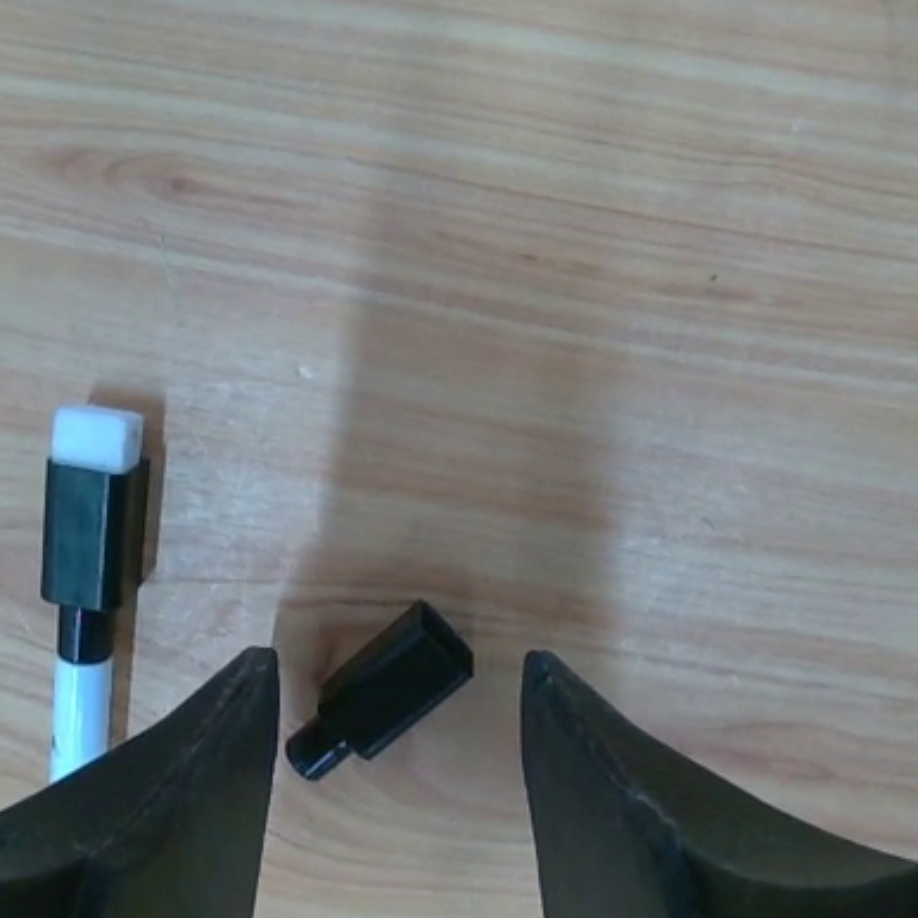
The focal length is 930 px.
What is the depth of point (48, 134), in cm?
13.5
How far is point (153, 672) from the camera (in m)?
0.160
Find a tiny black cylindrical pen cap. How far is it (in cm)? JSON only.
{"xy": [416, 663], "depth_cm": 14.5}
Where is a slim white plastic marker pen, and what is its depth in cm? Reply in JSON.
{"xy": [98, 466], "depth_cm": 13.8}
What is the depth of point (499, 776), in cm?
16.2
